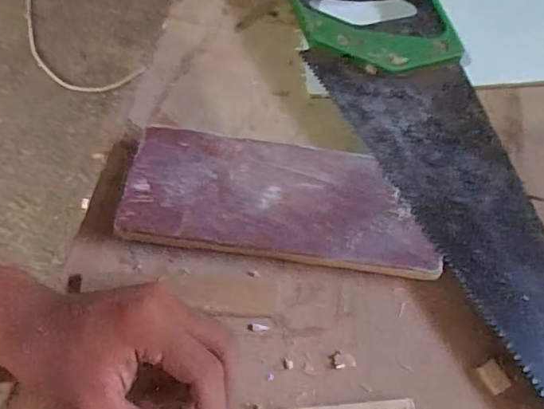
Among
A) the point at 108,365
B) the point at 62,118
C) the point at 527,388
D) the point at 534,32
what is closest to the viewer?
the point at 108,365

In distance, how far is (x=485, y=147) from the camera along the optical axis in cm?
36.8

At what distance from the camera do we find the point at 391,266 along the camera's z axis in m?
0.342

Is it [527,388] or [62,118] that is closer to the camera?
[527,388]

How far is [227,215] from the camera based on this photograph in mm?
355

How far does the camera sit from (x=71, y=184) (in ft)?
4.068

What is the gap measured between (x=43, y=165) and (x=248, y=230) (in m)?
1.062

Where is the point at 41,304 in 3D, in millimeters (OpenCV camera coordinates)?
(-130, 56, 288)

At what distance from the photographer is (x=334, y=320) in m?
0.344

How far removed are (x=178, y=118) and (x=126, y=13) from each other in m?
1.130

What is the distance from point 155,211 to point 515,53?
306 millimetres

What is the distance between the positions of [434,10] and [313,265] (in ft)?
0.746

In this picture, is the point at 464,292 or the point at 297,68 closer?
the point at 464,292

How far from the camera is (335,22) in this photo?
406mm

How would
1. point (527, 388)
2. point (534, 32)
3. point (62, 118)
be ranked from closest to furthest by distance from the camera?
point (527, 388)
point (534, 32)
point (62, 118)

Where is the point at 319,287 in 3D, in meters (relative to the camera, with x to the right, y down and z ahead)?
(0.033, 0.057, 0.351)

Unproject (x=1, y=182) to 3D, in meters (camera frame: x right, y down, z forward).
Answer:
(-0.654, -0.052, 1.239)

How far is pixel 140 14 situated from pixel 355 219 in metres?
1.242

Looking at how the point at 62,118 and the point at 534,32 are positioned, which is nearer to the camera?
the point at 534,32

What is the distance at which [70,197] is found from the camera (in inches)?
48.57

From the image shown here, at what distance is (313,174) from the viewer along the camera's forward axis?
1.200 feet

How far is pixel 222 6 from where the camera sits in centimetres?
45.1

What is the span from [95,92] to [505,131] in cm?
114.2
